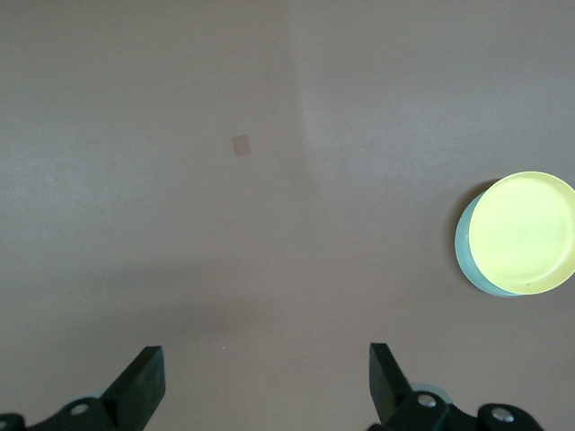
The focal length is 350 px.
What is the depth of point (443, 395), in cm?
56.1
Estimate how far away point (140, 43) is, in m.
0.519
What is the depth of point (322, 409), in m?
0.558
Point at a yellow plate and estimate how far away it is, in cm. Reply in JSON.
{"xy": [522, 224], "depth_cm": 53.5}
